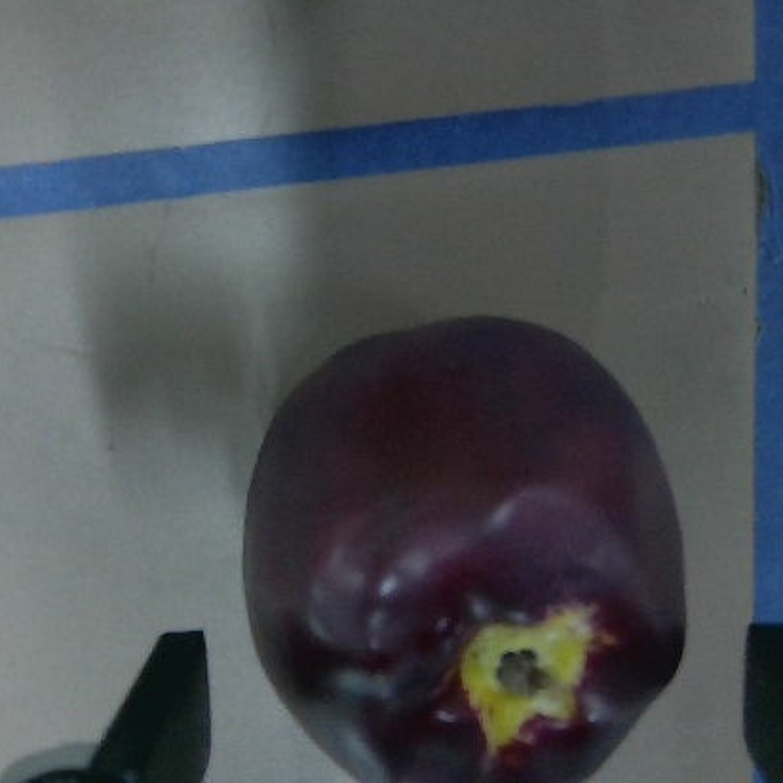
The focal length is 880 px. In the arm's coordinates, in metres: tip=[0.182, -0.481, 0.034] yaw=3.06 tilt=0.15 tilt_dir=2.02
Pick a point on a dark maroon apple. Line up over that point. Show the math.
Dark maroon apple: at (466, 574)
Going straight down, the gripper lands at: (470, 646)
Gap right in the image ≈ -0.004 m
Gap up in the image ≈ 0.029 m
Image right, in the arm's axes = (cos(yaw), sin(yaw)) = (cos(3.06), sin(3.06)) = (-0.997, 0.082)
Image up, in the arm's axes = (-sin(yaw), cos(yaw)) = (-0.082, -0.997)
Move = gap right × image right + gap up × image up = -0.004 × (-0.997, 0.082) + 0.029 × (-0.082, -0.997) = (0.002, -0.029) m
Goal = tip + move = (0.182, -0.481) + (0.002, -0.029) = (0.184, -0.510) m
Distance to move = √(0.002² + (-0.029)²) = 0.029 m
Lined up to begin with (within 0.02 m)? 0.029 ≥ 0.02, so no
